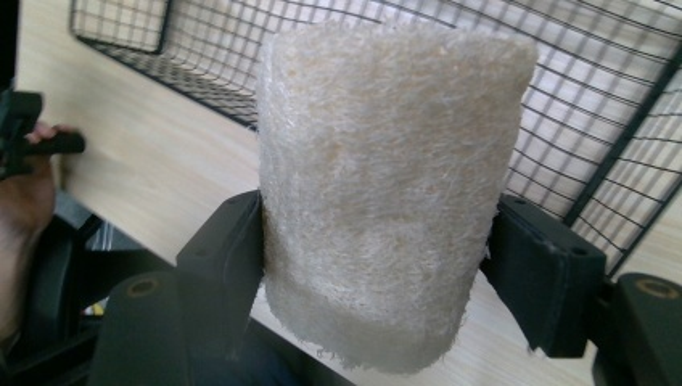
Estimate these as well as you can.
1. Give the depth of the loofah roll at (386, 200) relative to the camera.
7.0 centimetres
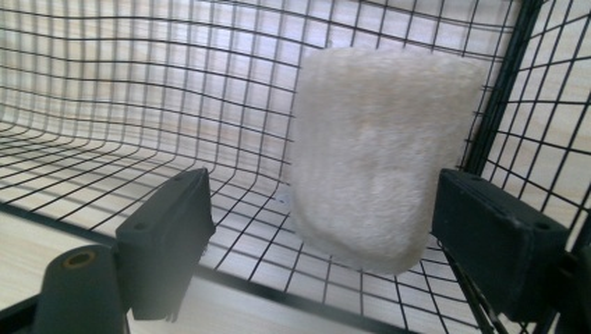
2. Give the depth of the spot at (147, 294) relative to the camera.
6.4 centimetres
